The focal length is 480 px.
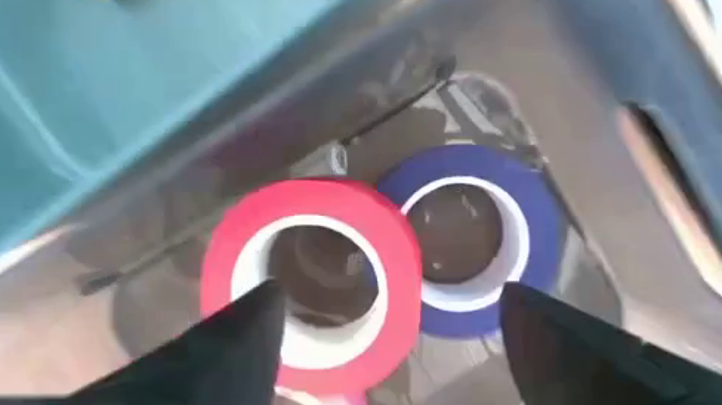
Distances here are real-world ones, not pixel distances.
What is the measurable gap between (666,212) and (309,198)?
0.412 feet

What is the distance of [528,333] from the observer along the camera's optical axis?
91 mm

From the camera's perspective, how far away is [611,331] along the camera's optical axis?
0.079m

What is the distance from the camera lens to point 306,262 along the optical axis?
18.1 centimetres

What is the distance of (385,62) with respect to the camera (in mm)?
163

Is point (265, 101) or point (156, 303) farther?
point (156, 303)

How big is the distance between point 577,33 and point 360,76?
7.2 cm

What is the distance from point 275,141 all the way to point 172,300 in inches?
2.93

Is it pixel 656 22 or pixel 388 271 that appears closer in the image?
pixel 656 22

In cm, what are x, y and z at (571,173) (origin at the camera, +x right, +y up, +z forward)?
(7.4, 1.0, 17.0)

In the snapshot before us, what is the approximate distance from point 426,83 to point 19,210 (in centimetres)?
14.0

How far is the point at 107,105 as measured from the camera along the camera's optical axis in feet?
0.587

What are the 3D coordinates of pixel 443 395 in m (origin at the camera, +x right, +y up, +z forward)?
(0.032, -0.075, 0.183)

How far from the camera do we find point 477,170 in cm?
14.9

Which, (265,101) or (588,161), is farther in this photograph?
(588,161)

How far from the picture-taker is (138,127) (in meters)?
0.179

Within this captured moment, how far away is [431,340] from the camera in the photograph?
0.181 m
